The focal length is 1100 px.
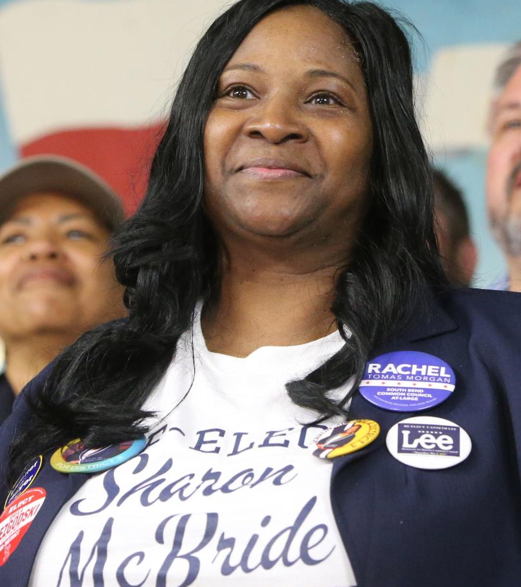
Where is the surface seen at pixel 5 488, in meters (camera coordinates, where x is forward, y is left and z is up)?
(1.78, 0.41, -0.31)

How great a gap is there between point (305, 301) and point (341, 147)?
10.2 inches

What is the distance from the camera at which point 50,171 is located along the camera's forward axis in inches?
116

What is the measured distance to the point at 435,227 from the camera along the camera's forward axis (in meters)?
1.96

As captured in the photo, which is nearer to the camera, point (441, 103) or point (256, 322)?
point (256, 322)

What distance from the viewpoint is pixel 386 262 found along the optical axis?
178 centimetres

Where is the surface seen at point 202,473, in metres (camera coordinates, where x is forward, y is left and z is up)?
(1.55, 0.08, -0.25)

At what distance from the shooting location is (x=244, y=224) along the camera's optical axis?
1.74 meters

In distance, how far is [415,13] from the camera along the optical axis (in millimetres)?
2865

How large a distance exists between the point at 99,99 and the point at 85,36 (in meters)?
0.20

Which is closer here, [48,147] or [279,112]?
[279,112]

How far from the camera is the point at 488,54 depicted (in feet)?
9.16

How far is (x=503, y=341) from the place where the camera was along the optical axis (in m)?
1.59

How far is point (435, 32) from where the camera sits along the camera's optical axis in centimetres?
284

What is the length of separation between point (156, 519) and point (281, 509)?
0.18 metres

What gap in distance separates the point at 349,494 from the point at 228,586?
20 cm

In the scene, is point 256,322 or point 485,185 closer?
point 256,322

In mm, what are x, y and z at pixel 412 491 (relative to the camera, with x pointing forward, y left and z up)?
(1434, -198, -258)

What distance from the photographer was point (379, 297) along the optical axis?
5.67 ft

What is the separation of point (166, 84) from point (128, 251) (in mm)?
1280

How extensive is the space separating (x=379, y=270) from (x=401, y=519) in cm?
49
